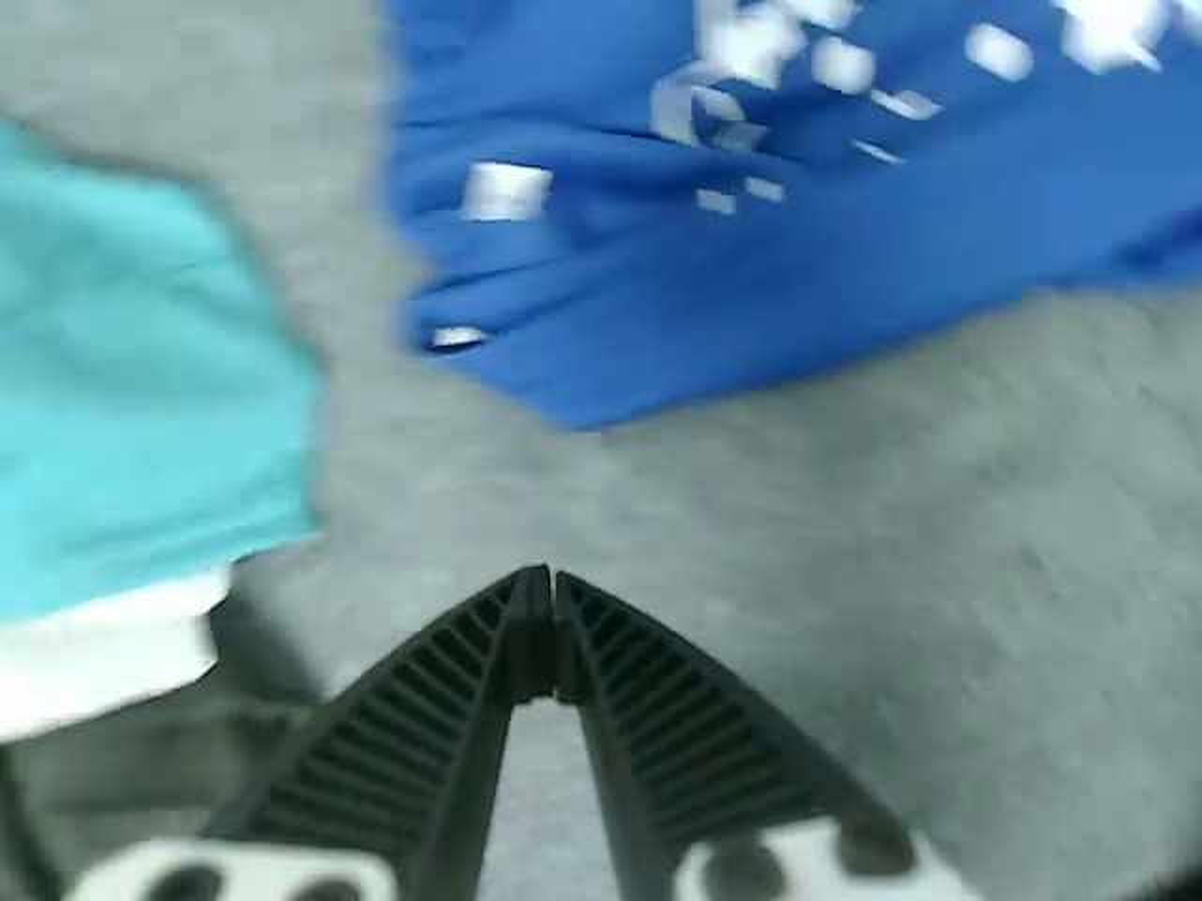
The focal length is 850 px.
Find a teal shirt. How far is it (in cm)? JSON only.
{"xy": [132, 395], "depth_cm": 22.5}
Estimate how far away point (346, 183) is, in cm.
26.2
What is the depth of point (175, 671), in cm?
24.1
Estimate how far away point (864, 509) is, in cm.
24.6
